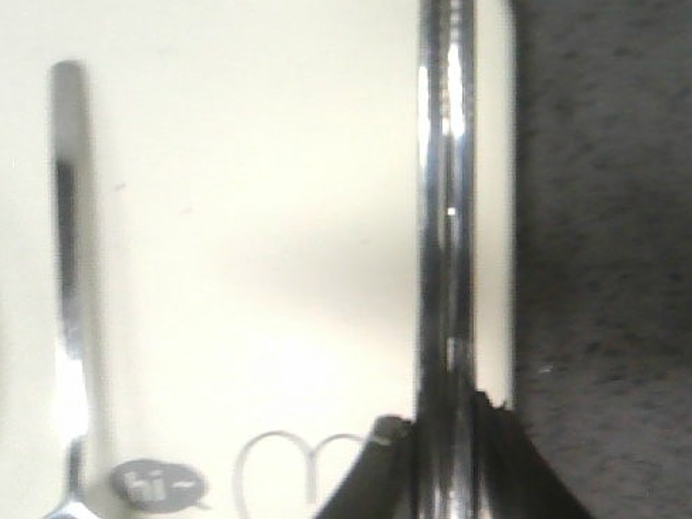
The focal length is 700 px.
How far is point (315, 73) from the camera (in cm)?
21.2
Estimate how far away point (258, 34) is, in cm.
21.2
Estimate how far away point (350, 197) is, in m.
0.214
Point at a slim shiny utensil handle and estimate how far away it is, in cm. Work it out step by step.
Location: (68, 88)
Edge pixels: (68, 62), (75, 493)
Size in the image = √((75 − 68)² + (493 − 62)²) = 431 px
Real size ≈ 13.4 cm
Distance from the camera = focal length × real size / size in the image = 700 × 13.4 / 431 = 21.8 cm
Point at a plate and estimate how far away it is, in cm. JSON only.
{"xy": [255, 94], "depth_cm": 21.3}
